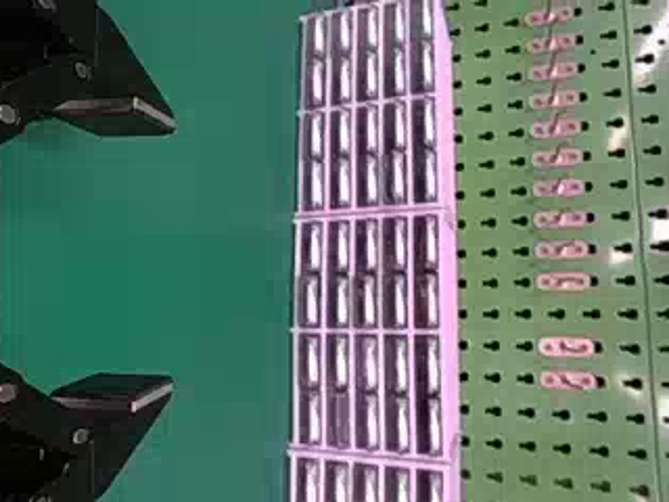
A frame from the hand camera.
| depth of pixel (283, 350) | 25.2 inches |
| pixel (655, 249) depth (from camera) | 24.8 inches |
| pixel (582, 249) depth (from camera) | 26.3 inches |
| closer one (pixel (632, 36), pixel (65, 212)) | pixel (65, 212) |
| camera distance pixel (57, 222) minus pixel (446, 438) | -9.2 inches |
